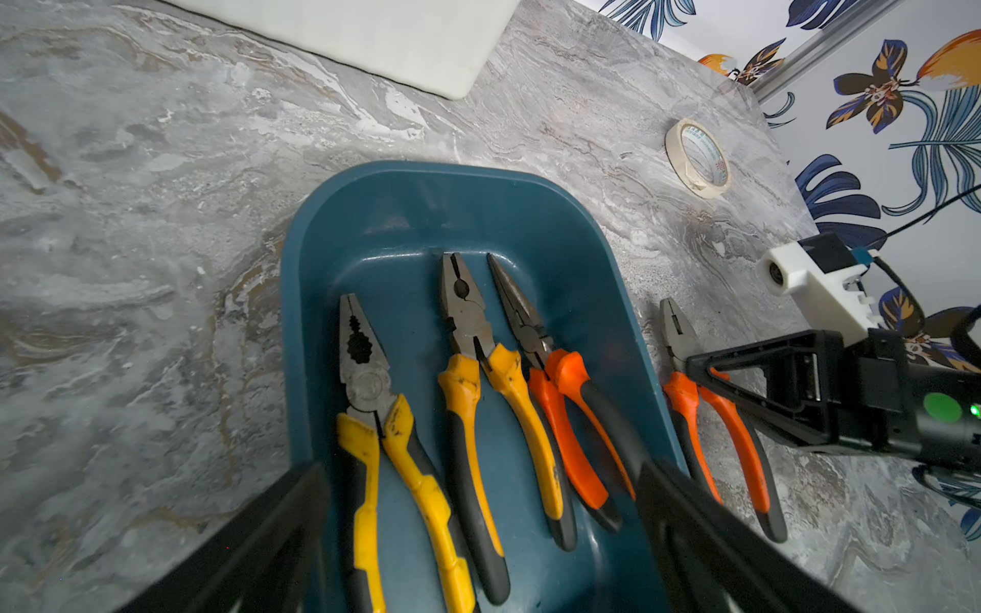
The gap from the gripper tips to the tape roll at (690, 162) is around 0.408 m.
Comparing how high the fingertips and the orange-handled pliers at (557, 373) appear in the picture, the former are lower.
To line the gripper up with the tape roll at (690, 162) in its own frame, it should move 0.230 m to the right and 0.032 m up.
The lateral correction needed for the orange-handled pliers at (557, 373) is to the right.
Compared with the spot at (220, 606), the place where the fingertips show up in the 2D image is higher.
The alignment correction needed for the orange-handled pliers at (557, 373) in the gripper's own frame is 0.040 m to the right and 0.036 m down.
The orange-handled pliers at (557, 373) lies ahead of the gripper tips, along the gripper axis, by 0.086 m.
